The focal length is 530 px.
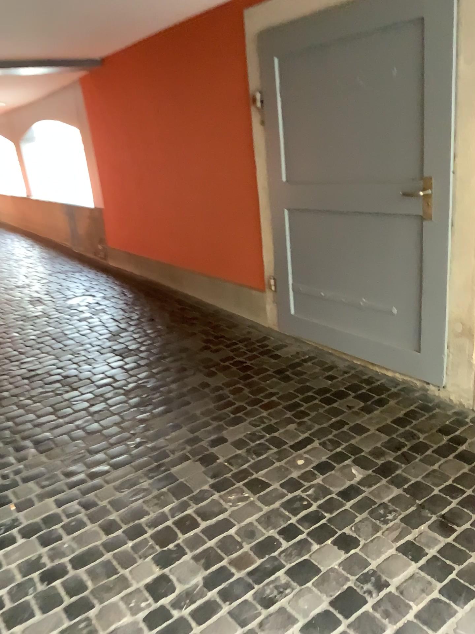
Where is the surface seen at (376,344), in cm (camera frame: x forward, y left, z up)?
(298, -77, -16)

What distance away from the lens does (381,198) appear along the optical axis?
2.68 meters

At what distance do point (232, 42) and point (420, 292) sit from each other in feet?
6.54

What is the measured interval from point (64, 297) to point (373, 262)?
10.2ft

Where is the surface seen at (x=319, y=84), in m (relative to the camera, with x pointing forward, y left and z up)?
(2.82, -0.43, 1.23)

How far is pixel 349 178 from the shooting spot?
2.83 metres

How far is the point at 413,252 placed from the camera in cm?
262

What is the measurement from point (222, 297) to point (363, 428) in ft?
6.48

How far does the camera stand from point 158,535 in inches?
76.5

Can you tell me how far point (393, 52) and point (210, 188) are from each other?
1842 millimetres

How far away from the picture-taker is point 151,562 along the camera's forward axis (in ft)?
5.98

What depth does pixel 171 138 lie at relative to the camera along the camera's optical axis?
4270mm

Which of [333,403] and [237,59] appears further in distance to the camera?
[237,59]

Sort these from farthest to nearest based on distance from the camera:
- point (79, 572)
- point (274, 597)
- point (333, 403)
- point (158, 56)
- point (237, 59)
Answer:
point (158, 56) → point (237, 59) → point (333, 403) → point (79, 572) → point (274, 597)

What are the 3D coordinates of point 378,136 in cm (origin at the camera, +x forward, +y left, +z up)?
(260, -69, 88)

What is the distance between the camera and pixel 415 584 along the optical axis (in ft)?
5.42

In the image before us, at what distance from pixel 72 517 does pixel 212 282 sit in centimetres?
251

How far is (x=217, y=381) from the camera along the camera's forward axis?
3.07 meters

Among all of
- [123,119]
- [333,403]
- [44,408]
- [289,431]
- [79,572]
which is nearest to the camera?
[79,572]

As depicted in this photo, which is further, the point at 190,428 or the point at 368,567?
the point at 190,428

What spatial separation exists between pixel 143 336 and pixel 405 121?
2.26 m

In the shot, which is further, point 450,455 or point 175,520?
point 450,455

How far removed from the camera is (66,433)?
265 centimetres
